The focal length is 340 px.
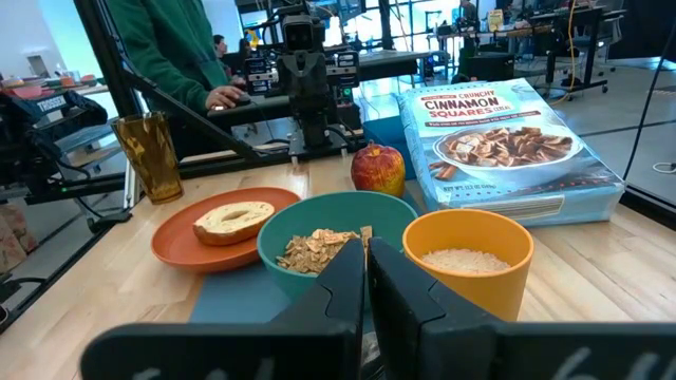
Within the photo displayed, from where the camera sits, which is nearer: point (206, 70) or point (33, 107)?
point (33, 107)

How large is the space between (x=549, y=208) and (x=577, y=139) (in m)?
0.128

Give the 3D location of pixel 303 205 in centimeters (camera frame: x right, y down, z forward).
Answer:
(-3.5, 1.4, 37.1)

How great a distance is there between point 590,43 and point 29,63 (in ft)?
20.394

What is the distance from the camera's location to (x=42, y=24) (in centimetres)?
357.1

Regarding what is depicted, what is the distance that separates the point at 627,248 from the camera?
344 mm

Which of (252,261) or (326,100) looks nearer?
(252,261)

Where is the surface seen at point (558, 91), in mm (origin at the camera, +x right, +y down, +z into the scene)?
(2760, -1257, 4200)

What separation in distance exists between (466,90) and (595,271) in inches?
14.14

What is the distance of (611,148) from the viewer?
2664mm

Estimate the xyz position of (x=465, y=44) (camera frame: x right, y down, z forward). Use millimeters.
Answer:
(1802, -2061, 4733)

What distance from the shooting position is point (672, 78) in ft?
12.995

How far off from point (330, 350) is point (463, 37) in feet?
17.961

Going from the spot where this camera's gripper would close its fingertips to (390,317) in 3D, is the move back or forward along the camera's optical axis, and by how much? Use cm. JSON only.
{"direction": "back", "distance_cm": 3.2}

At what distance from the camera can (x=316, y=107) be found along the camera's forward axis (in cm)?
70.3

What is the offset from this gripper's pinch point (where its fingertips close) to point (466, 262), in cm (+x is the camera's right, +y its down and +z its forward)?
(7.5, 2.7, 11.3)

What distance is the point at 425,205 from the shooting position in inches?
19.02

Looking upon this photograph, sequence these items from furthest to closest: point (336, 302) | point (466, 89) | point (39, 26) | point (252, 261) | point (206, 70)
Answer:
point (39, 26) > point (206, 70) > point (466, 89) > point (252, 261) > point (336, 302)

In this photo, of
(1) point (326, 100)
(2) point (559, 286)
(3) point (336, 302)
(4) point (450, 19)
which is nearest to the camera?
(3) point (336, 302)

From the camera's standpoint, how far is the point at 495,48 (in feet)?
15.460

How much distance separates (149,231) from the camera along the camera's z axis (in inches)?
21.23

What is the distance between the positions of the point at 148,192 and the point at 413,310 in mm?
688

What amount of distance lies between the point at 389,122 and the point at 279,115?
590 mm

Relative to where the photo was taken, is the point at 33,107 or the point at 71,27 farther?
the point at 71,27

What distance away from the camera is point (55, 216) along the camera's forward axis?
9.777 feet

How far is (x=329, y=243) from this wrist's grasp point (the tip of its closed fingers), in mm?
226

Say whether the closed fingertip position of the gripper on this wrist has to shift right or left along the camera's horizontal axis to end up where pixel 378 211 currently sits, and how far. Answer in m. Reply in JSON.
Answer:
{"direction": "right", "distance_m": 0.033}
